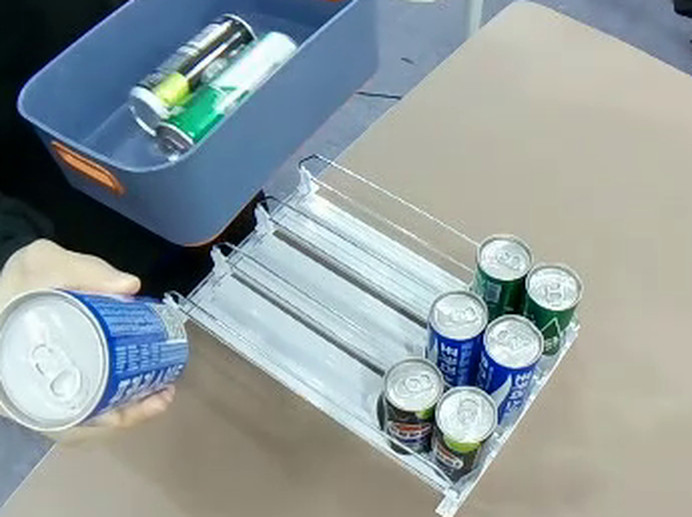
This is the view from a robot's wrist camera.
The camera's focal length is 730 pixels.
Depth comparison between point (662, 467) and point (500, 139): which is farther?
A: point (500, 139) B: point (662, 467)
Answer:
A
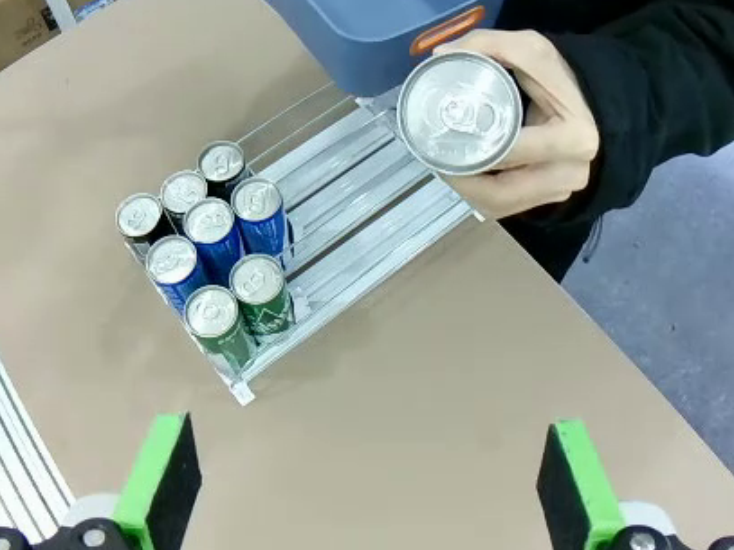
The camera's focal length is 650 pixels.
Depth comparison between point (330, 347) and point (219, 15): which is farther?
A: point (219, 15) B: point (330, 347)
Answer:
A
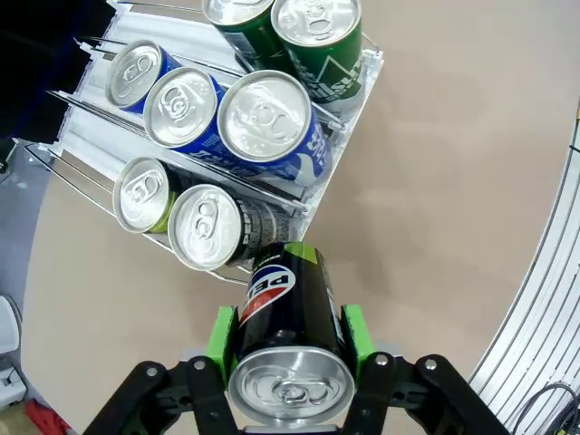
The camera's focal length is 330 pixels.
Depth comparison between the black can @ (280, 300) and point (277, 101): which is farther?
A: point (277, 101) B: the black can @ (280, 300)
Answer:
A
